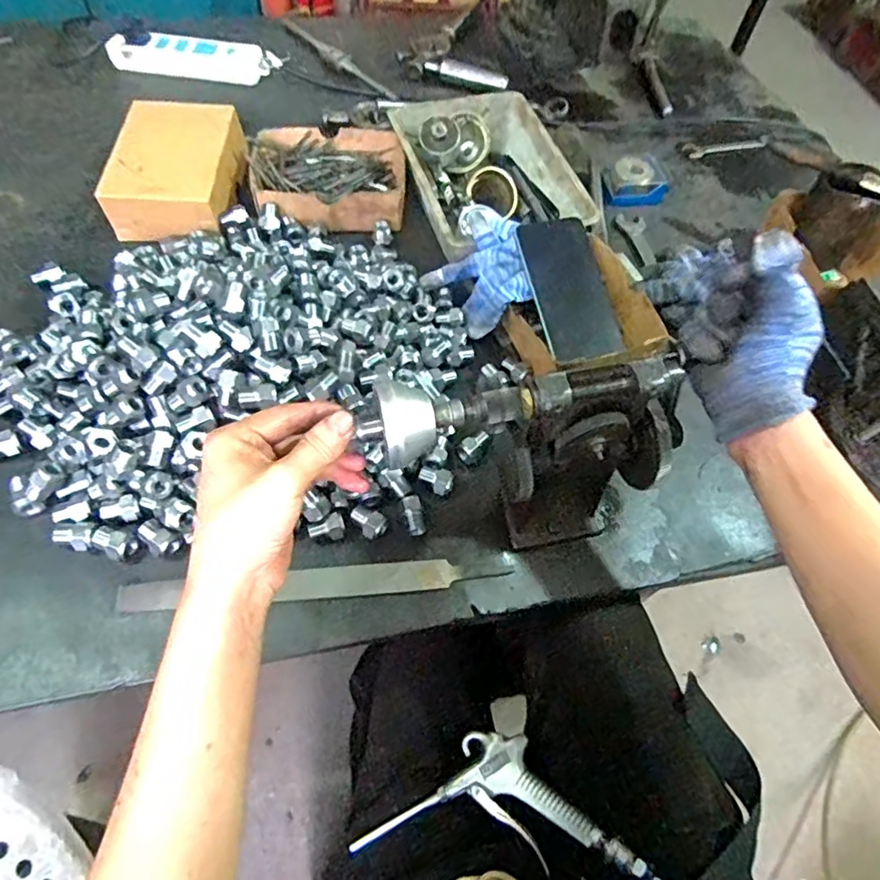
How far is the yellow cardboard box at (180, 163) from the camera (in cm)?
63.9
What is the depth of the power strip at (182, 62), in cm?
79.4
